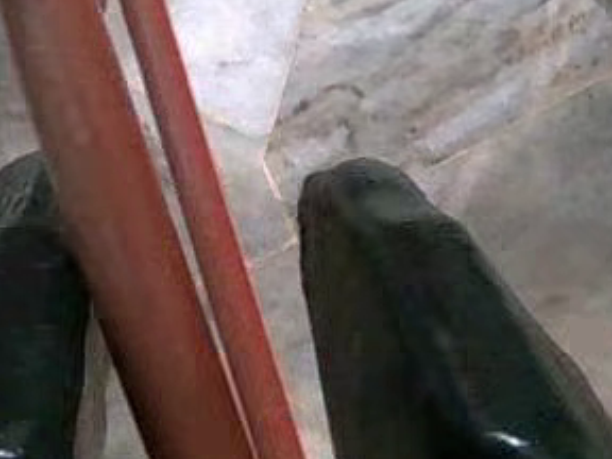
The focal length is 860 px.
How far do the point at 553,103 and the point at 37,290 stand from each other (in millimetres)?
963

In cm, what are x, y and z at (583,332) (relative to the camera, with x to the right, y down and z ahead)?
(27.7, 10.3, 94.4)

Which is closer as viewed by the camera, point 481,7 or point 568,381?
point 568,381

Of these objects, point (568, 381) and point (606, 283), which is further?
point (606, 283)

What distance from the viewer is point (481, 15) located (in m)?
0.97

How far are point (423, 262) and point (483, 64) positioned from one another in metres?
0.93

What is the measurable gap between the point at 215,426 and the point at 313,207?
0.081ft

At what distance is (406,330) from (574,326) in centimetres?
91.7

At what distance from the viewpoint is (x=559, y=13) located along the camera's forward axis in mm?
994

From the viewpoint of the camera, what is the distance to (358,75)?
3.047ft

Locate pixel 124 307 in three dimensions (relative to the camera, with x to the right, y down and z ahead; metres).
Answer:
(-0.015, 0.006, 0.070)

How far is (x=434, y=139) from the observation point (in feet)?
3.08

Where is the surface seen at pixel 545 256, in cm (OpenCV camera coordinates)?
(24.1, 2.6, 94.6)

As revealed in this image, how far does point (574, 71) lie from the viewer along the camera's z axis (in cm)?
98.8

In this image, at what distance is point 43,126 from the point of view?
69 millimetres

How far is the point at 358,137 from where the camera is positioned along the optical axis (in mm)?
919

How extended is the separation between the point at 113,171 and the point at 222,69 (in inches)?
33.37

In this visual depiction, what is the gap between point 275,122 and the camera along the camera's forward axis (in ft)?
2.96

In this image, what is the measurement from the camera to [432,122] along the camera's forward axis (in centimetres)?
94.0
